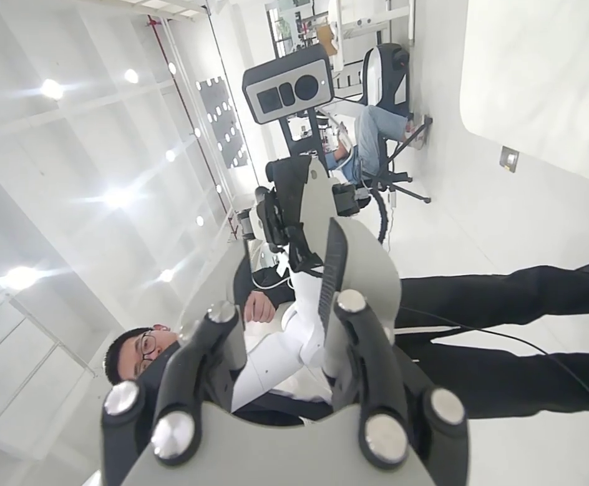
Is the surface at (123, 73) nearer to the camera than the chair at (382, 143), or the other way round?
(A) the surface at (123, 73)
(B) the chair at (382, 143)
(B)
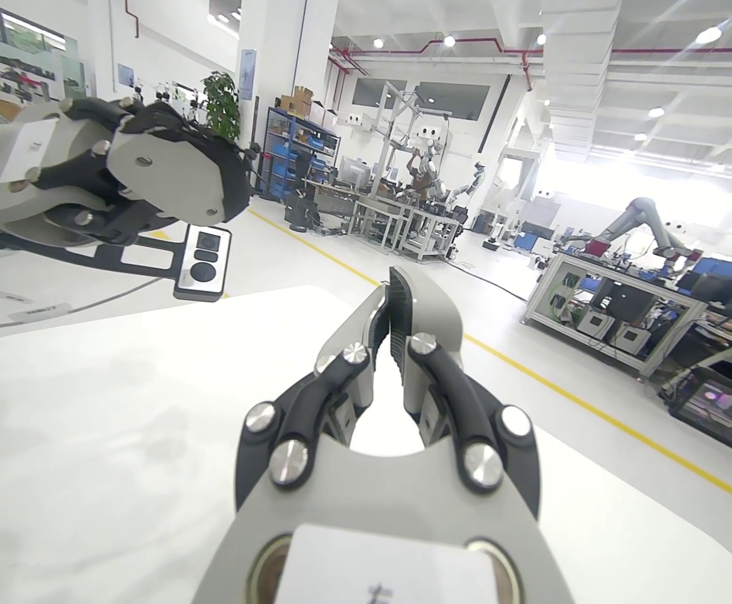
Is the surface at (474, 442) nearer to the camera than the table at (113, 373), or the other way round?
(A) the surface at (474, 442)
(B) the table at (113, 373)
(A)
